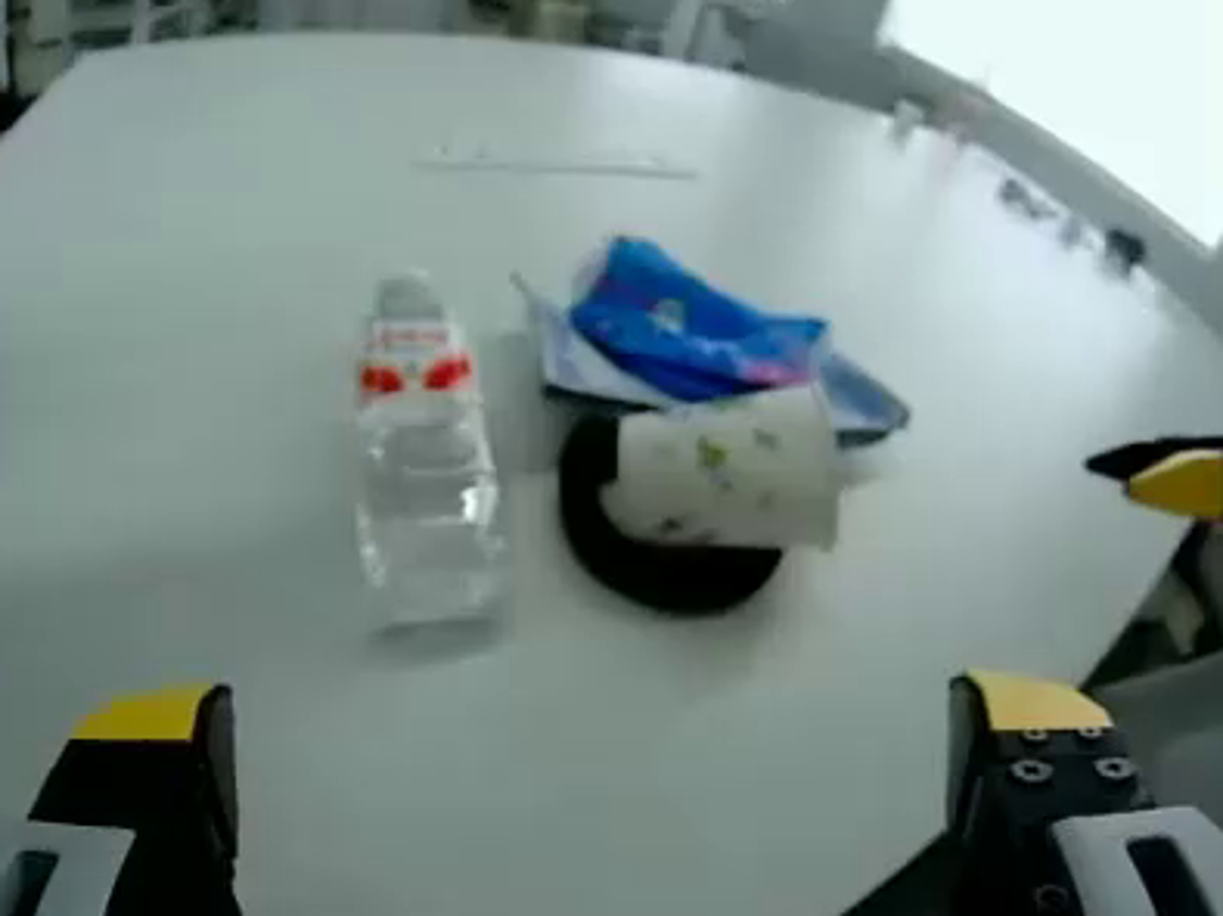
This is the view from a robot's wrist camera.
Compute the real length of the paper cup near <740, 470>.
Estimated 3.2 inches.
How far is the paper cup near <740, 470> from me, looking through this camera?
9.2 inches or so.
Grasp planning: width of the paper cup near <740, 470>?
2.1 inches or so.
